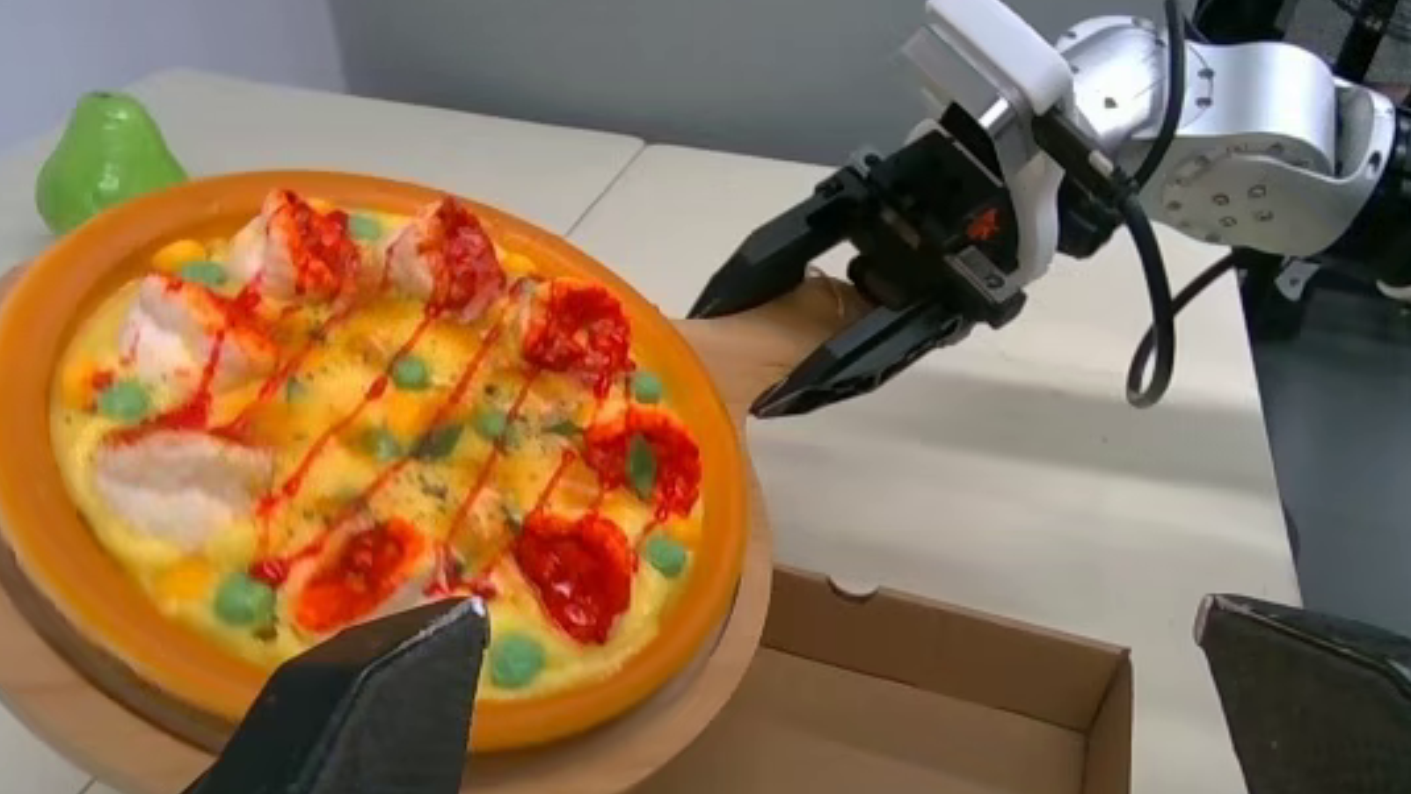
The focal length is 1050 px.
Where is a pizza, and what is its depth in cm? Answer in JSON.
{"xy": [338, 418], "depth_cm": 24.0}
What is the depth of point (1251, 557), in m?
0.425
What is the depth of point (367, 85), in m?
0.846
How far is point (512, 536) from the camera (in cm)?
24.1
